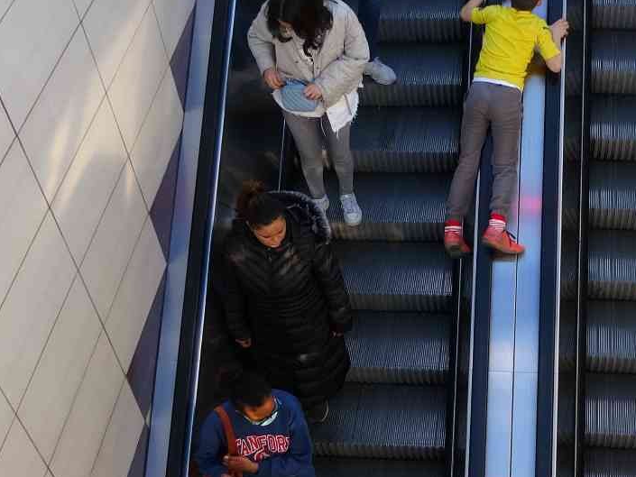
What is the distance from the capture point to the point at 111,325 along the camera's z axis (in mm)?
4290

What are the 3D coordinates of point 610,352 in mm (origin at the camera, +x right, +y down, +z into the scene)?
(1452, 566, 5167)

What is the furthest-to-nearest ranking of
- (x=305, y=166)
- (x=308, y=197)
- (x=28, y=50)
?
(x=305, y=166) → (x=308, y=197) → (x=28, y=50)

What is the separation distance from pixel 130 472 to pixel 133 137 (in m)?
1.38

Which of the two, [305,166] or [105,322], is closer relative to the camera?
[105,322]

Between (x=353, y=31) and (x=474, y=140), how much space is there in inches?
30.1

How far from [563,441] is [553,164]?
1.28 m

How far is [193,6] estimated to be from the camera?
517cm

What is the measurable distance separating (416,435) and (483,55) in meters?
1.89

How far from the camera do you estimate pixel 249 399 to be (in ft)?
13.0

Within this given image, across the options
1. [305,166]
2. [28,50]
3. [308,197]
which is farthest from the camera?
[305,166]

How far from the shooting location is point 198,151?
4.98m

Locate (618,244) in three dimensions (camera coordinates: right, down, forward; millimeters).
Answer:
(1569, 31, 5439)

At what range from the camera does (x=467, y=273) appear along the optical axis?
5.18 metres

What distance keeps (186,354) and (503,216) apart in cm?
155

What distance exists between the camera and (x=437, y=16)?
594 centimetres

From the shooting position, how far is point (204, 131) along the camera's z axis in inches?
198

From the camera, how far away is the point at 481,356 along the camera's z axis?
4588mm

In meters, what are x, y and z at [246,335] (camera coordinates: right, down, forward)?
(-0.30, 0.42, 4.64)

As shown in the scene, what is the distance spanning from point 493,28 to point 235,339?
180 centimetres

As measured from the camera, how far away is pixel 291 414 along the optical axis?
4.16 metres

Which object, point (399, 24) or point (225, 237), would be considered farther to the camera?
point (399, 24)

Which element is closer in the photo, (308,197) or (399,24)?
(308,197)
